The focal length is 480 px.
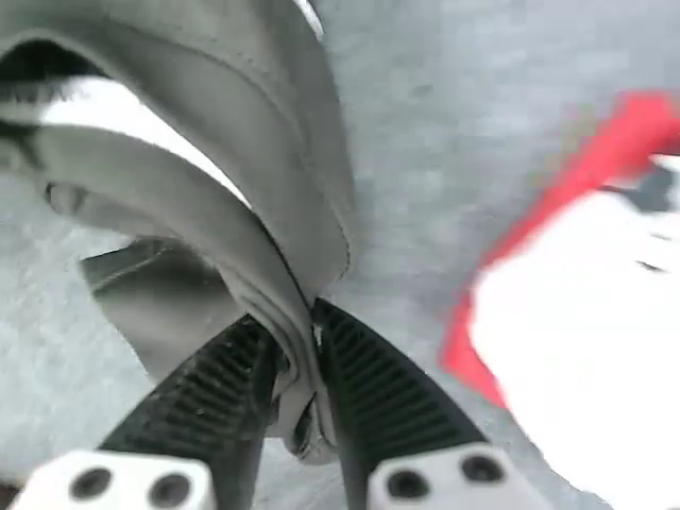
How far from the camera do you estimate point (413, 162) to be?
209mm

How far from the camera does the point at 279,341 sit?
0.399 ft

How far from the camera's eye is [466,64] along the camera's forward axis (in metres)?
0.194

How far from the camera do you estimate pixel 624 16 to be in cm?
18.7

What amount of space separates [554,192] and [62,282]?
228 mm

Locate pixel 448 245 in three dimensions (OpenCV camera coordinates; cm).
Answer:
(5.3, -0.1, 22.4)

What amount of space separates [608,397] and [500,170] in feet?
0.352

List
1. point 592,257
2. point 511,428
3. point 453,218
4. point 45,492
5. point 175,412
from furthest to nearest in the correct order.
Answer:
point 511,428 → point 453,218 → point 592,257 → point 175,412 → point 45,492

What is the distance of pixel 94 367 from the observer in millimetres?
249

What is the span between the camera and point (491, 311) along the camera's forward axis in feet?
0.653

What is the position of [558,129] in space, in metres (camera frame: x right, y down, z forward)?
(0.094, -0.050, 0.203)

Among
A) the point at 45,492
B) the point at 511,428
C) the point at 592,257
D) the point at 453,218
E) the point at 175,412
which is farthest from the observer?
the point at 511,428

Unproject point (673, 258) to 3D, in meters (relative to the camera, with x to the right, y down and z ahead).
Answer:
(0.131, 0.004, 0.187)

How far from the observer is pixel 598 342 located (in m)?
0.199

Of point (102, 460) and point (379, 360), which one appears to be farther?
point (379, 360)

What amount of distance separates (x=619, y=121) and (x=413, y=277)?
0.106 meters

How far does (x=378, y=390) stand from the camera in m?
0.099

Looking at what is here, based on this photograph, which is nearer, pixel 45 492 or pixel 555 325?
pixel 45 492

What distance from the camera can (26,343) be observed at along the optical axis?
244 mm

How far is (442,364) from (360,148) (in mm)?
121

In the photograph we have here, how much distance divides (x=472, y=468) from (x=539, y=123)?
164 millimetres

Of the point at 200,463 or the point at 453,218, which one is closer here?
the point at 200,463
